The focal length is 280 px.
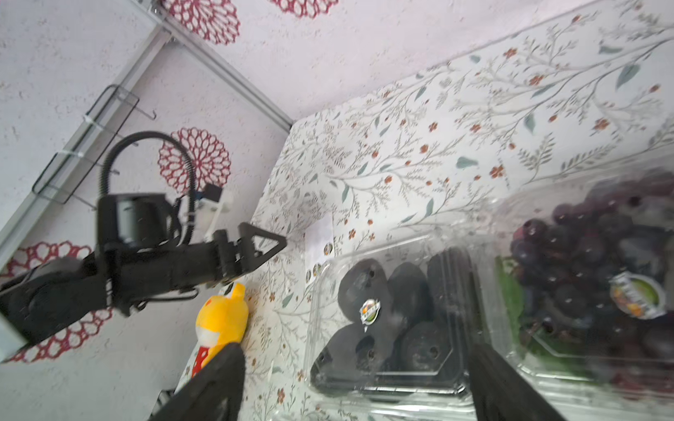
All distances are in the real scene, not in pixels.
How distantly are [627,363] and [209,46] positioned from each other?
2.990 feet

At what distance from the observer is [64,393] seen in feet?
1.962

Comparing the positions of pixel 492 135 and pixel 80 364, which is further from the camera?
pixel 80 364

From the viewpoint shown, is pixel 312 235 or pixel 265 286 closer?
pixel 312 235

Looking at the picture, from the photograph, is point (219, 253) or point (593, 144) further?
point (219, 253)

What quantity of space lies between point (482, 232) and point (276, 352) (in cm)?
37.4

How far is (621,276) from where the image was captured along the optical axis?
0.157 m

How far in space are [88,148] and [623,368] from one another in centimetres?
83.0

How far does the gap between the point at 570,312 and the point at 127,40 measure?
899mm

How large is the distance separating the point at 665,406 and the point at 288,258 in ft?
1.667

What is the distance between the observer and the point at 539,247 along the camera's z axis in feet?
0.667

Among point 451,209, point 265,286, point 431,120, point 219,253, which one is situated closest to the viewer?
point 451,209

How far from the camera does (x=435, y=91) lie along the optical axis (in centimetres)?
47.5

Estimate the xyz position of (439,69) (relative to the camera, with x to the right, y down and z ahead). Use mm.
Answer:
(191, -245, 494)

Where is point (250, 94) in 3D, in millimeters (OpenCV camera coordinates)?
(-252, -319, 827)

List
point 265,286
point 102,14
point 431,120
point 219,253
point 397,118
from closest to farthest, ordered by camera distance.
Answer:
point 219,253 < point 431,120 < point 397,118 < point 265,286 < point 102,14

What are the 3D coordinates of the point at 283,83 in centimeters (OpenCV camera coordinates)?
(-14.2, -32.5, 76.0)

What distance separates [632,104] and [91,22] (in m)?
0.935

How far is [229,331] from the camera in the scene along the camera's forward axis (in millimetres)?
521

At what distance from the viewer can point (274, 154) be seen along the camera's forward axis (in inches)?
35.74

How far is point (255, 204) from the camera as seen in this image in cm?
86.5

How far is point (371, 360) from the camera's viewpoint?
256 mm

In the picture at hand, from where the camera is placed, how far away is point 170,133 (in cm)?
71.6
